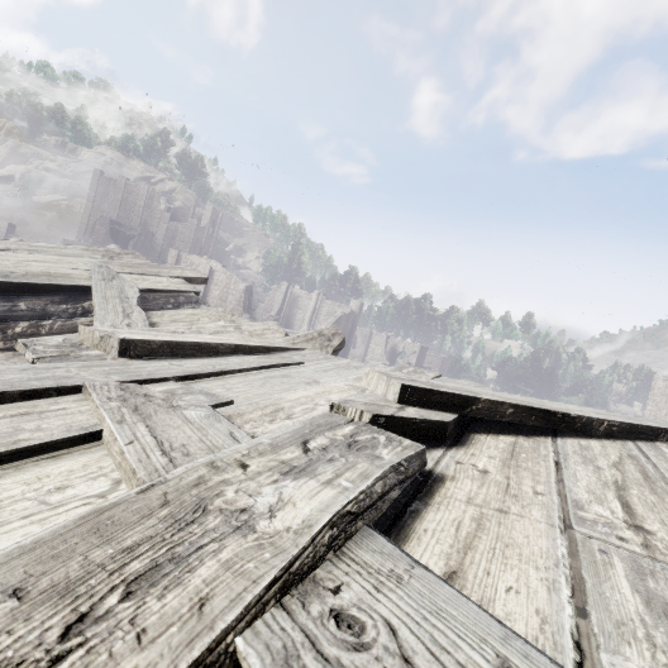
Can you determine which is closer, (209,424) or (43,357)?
(209,424)

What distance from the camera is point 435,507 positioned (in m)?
1.69

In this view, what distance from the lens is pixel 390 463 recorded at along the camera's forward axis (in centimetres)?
161

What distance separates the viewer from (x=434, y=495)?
1.81m

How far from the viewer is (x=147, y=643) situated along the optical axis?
683 millimetres

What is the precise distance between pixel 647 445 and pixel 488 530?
8.95 ft

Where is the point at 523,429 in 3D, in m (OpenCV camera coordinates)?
(1.48, 0.75, 3.28)

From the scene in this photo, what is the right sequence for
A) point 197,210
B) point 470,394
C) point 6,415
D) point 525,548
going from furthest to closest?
point 197,210 → point 470,394 → point 6,415 → point 525,548

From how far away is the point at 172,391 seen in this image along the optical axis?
2.49 metres

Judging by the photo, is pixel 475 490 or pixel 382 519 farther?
pixel 475 490

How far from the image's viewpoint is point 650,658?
110 centimetres

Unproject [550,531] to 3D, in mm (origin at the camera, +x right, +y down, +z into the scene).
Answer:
(860, 789, 1675)

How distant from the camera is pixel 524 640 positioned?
0.90m

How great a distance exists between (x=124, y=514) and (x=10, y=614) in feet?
1.07

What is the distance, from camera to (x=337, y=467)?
4.88ft

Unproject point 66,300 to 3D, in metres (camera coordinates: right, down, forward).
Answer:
(-3.31, -0.41, 4.81)

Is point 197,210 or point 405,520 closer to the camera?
point 405,520

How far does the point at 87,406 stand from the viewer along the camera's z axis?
78.2 inches

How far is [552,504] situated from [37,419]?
2367 millimetres

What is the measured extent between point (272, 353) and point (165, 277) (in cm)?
307

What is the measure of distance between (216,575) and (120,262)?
6791 mm

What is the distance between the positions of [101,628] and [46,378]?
1.98 m

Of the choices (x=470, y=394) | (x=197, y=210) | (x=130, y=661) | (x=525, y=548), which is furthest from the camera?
(x=197, y=210)
